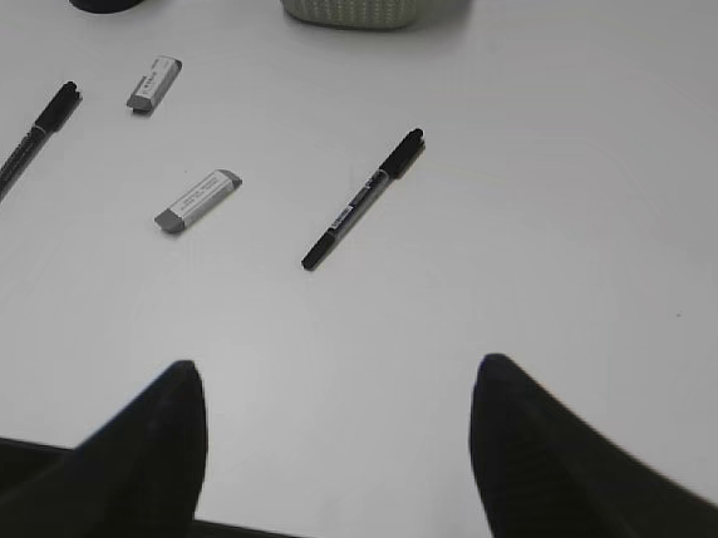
Which way does the eraser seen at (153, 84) travel if it's shoved outward, away from the photo's middle, left or right?
Answer:
left
In the camera image, with column numbers increasing rightward, does the eraser have a smaller or larger column number than the gripper?
Answer:
smaller
